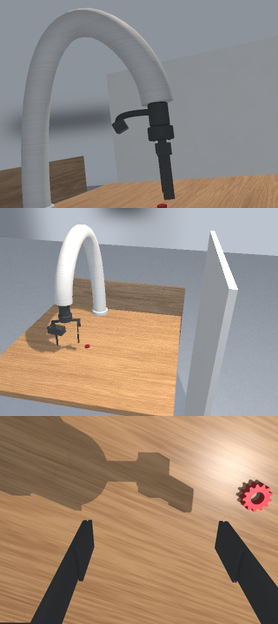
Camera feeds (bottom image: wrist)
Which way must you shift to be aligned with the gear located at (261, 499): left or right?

Right.

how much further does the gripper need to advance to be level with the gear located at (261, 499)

Approximately 38 mm.

